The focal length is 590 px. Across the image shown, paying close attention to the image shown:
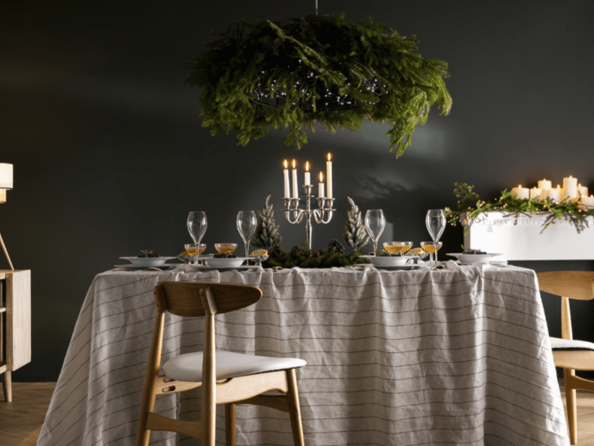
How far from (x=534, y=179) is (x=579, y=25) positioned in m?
1.17

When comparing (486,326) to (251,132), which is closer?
(486,326)

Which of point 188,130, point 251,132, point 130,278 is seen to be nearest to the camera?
point 130,278

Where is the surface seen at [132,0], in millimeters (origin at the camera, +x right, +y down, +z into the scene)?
(-1179, -1584, 4189)

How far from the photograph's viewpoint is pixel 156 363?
1.85 meters

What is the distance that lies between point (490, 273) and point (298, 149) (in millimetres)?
2199

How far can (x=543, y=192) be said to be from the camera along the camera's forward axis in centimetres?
405

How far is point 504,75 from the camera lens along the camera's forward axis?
4.27 m

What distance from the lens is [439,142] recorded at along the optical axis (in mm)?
4251

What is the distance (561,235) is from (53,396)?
3.24 meters

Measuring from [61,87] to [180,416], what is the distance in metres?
2.83

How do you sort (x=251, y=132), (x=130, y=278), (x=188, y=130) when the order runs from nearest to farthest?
(x=130, y=278)
(x=251, y=132)
(x=188, y=130)

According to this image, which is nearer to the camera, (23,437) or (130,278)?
(130,278)

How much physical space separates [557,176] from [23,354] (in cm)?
374

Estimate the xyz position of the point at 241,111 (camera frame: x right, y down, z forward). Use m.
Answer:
(-0.23, -0.47, 2.48)

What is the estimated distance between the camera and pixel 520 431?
2.17 metres

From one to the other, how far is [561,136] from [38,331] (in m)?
3.98

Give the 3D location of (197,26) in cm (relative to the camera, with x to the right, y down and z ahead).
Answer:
(-72, -141, 421)

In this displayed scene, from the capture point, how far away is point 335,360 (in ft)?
7.36

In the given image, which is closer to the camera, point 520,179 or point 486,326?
point 486,326

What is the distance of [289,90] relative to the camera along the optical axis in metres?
2.23

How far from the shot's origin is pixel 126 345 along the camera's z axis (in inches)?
85.9

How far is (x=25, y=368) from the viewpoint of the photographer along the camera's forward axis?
408cm
